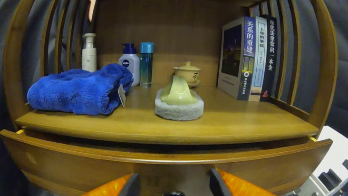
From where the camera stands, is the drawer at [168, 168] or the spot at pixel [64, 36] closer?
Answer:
The drawer at [168, 168].
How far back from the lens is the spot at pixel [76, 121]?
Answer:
17.8 cm.
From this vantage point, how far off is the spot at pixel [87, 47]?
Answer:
35.9 cm.
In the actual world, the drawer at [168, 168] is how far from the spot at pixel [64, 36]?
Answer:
38.1 cm.
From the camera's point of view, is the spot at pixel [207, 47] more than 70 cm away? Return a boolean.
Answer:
False
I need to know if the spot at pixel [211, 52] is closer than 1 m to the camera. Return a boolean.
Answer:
True
